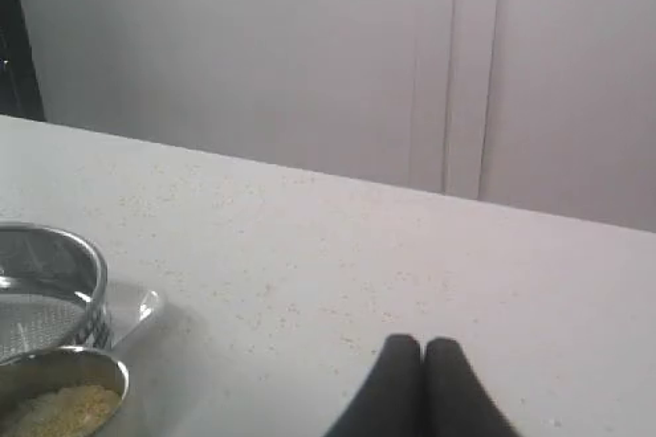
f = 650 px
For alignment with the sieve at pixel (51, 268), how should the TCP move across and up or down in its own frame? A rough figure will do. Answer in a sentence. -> To center the sieve at pixel (51, 268) on the tool axis, the gripper moves 9 in to the left and 4 in down.
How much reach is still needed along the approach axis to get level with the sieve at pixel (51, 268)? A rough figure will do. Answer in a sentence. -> The axial distance from the jaws to the sieve at pixel (51, 268) is 11 in.
